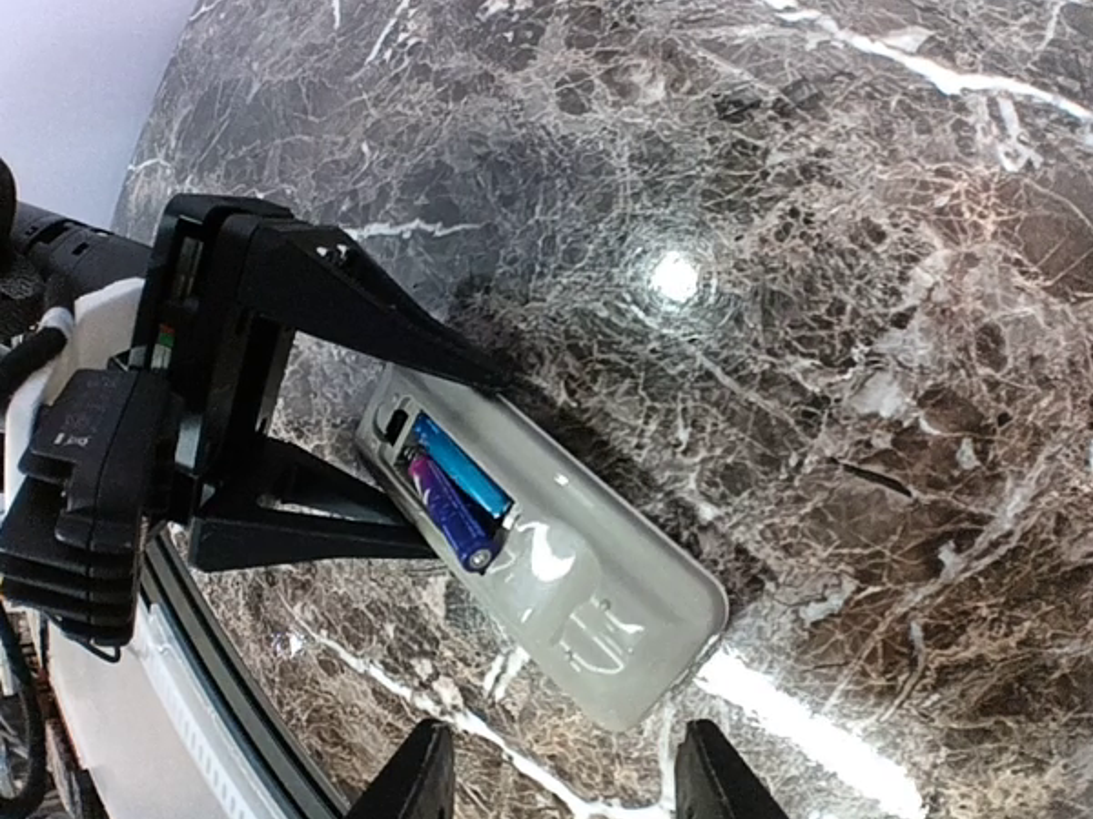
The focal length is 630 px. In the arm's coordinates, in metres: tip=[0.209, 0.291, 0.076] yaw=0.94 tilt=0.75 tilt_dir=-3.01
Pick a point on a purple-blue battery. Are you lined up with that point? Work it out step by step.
Purple-blue battery: at (476, 548)
Where the gripper would land if it went straight down: (684, 671)
Offset right in the image ≈ -0.057 m
Offset up in the image ≈ 0.027 m
Image right, in the arm's axes = (cos(yaw), sin(yaw)) = (cos(0.94), sin(0.94)) = (0.590, 0.808)
Image up, in the arm's axes = (-sin(yaw), cos(yaw)) = (-0.808, 0.590)
Move = offset right * image right + offset up * image up = -0.057 * (0.590, 0.808) + 0.027 * (-0.808, 0.590) = (-0.055, -0.030) m
Target = tip + move = (0.209, 0.291) + (-0.055, -0.030) = (0.154, 0.261) m
Distance to move = sqrt((-0.055)^2 + (-0.030)^2) = 0.063 m
Lined up (within 0.02 m)? 0.063 >= 0.02, so no
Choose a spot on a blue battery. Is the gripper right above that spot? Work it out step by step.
Blue battery: at (434, 441)
Where the gripper would land if it went straight down: (684, 671)
Offset right in the image ≈ -0.077 m
Offset up in the image ≈ 0.056 m
Image right, in the arm's axes = (cos(yaw), sin(yaw)) = (cos(0.94), sin(0.94)) = (0.590, 0.808)
Image up, in the arm's axes = (-sin(yaw), cos(yaw)) = (-0.808, 0.590)
Move = offset right * image right + offset up * image up = -0.077 * (0.590, 0.808) + 0.056 * (-0.808, 0.590) = (-0.091, -0.029) m
Target = tip + move = (0.209, 0.291) + (-0.091, -0.029) = (0.118, 0.262) m
Distance to move = sqrt((-0.091)^2 + (-0.029)^2) = 0.096 m
Lined up (within 0.02 m)? 0.096 >= 0.02, so no
